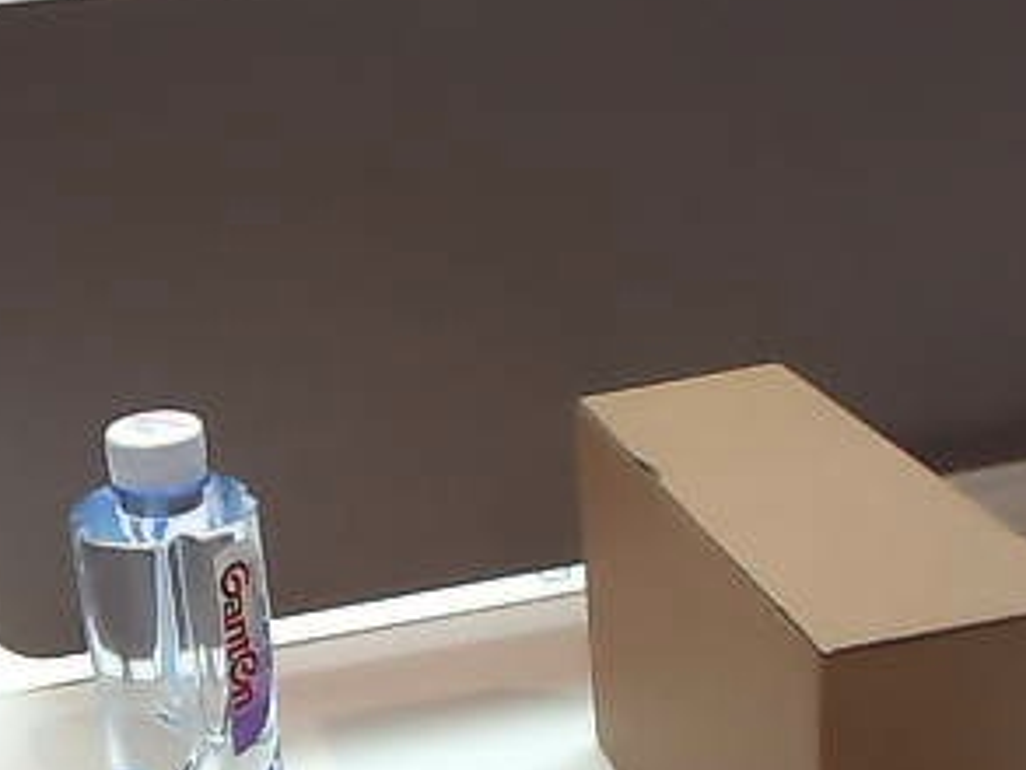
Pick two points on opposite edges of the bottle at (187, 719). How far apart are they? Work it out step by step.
Actual size ≈ 5.9 cm
Edge pixels: (105, 729), (275, 709)
Apparent size = √((275 − 105)² + (729 − 709)²) = 171 px
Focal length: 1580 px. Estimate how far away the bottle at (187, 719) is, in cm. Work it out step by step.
Distance = focal length × actual size / apparent size = 1580 × 5.9 / 171 = 54.5 cm
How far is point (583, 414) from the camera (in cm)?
66.8
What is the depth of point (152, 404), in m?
0.779
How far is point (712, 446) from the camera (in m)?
0.609
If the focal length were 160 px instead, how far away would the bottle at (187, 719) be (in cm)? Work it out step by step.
Distance = focal length × actual size / apparent size = 160 × 5.9 / 171 = 5.5 cm
